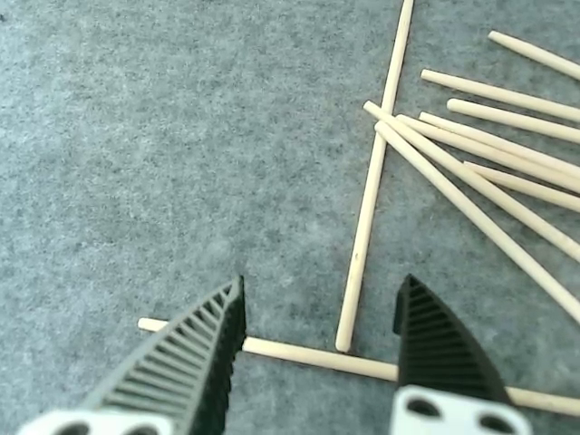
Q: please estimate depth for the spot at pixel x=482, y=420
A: 7.3 cm.
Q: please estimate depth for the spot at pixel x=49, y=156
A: 20.9 cm.
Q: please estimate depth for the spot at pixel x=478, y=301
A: 16.7 cm.
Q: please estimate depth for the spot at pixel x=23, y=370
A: 17.5 cm.
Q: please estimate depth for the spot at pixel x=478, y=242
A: 17.4 cm.
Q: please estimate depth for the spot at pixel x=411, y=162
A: 18.6 cm.
